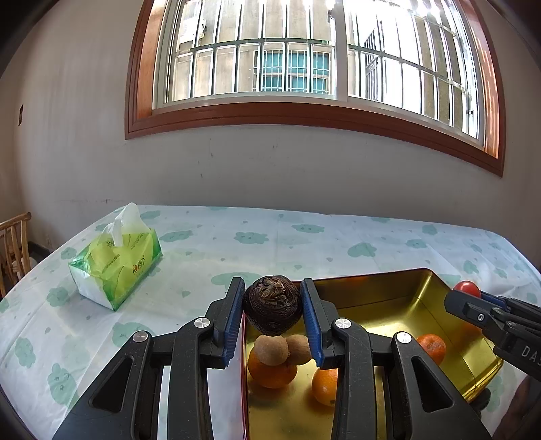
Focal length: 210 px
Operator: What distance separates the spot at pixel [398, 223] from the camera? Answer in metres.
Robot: roughly 0.475 metres
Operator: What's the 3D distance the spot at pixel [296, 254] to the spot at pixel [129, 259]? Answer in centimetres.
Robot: roughly 25.7 centimetres
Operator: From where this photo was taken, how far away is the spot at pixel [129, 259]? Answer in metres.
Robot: roughly 0.228 metres
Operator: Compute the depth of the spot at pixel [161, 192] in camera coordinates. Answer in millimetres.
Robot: roughly 664 millimetres
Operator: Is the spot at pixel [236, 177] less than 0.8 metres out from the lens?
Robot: yes
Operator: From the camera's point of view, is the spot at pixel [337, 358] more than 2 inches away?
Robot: yes
